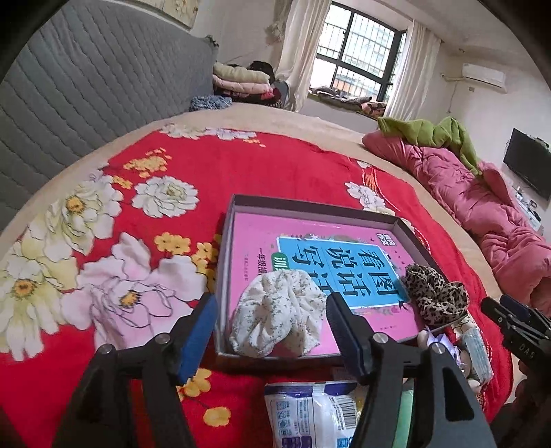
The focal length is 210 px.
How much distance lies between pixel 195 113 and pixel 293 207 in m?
0.873

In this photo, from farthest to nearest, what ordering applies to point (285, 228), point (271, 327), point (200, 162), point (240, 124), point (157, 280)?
1. point (240, 124)
2. point (200, 162)
3. point (285, 228)
4. point (157, 280)
5. point (271, 327)

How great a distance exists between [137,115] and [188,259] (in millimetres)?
715

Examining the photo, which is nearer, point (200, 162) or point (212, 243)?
point (212, 243)

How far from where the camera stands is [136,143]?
15.60 inches

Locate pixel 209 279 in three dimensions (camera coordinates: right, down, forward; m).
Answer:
(-0.062, 0.038, 0.198)

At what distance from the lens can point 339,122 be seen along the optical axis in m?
2.438

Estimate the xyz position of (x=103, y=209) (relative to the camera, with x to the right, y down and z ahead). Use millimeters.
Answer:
(-230, -43, 218)

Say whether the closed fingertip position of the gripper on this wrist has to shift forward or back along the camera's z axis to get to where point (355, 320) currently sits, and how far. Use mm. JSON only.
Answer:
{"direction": "back", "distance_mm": 45}

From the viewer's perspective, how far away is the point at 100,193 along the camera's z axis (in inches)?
9.16

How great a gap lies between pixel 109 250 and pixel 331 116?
293.0 cm

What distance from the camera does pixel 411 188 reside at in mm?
572

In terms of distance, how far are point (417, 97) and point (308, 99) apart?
5.402ft

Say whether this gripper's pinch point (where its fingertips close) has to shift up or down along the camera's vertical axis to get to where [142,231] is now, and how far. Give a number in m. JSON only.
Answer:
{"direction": "up", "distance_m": 0.047}

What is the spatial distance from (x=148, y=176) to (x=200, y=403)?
0.340m

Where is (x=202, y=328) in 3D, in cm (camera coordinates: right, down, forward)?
(-3.3, 4.1, 8.9)

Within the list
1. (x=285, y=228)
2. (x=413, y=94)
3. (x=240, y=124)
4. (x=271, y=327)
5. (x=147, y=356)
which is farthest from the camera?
(x=413, y=94)

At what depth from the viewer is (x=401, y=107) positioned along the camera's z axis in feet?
6.909

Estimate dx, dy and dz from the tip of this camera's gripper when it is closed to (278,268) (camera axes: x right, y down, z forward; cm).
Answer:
(0.6, -0.4, 10.1)

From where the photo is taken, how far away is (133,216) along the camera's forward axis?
23.0 cm

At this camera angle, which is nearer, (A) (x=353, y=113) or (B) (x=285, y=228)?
(B) (x=285, y=228)

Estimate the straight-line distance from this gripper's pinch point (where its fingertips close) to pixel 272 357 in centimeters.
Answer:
4.2

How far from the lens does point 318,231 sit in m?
0.305

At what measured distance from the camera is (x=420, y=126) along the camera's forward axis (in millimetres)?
781

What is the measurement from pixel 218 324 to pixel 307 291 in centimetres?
8.4

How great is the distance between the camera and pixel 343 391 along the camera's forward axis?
0.416 feet

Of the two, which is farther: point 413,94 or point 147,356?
point 413,94
